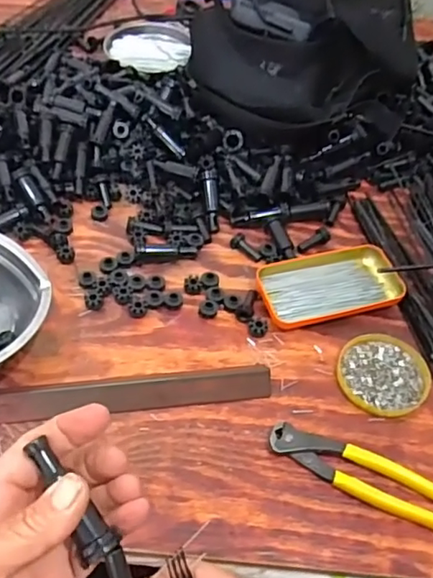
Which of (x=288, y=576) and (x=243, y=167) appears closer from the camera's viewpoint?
(x=288, y=576)

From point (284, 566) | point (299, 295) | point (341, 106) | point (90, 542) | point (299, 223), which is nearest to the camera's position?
point (90, 542)

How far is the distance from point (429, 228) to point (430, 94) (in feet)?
0.823

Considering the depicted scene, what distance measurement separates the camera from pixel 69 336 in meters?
0.541

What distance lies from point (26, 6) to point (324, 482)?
0.909 meters

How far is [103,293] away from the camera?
569 mm

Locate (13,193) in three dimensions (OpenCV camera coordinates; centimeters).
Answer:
(-22.9, -10.7, 63.5)

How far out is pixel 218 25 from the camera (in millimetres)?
756

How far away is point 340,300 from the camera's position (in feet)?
1.955

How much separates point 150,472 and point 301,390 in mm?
163

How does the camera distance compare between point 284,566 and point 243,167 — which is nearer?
point 284,566

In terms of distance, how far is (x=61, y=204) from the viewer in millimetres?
638

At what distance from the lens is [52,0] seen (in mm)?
987

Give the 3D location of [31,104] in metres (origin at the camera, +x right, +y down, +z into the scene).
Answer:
(-0.224, -0.223, 0.693)

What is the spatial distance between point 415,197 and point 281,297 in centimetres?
22.5

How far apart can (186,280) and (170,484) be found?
0.217 meters

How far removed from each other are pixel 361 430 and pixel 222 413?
0.409 ft

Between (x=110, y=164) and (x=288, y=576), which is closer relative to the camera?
(x=288, y=576)

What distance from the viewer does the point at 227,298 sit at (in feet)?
1.887

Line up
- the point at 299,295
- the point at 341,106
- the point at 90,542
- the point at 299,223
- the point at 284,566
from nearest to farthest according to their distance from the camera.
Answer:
the point at 90,542
the point at 284,566
the point at 299,295
the point at 299,223
the point at 341,106

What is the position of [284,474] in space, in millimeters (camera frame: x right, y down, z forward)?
(57, 157, 470)

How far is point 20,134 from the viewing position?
66.6 cm

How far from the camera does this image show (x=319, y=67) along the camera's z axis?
728 mm
